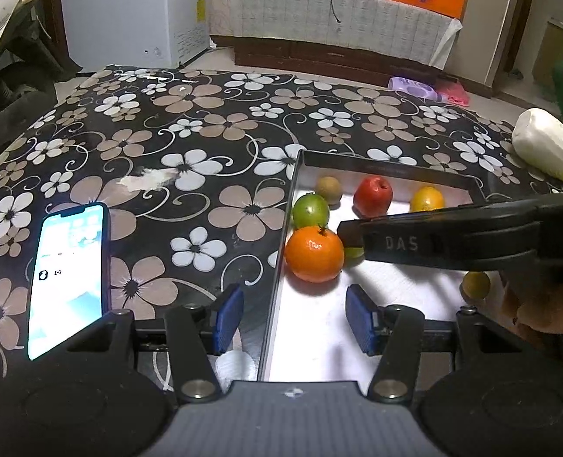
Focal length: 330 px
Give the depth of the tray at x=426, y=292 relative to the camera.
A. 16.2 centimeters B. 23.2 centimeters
B.
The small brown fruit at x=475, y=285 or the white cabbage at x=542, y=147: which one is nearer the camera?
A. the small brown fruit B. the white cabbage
A.
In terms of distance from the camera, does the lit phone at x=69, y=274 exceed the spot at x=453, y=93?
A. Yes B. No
B.
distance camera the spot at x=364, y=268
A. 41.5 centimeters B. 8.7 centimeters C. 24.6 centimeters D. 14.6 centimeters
C.
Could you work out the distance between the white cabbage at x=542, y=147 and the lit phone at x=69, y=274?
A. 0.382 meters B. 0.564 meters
B.
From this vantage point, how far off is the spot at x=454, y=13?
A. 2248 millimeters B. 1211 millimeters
B.
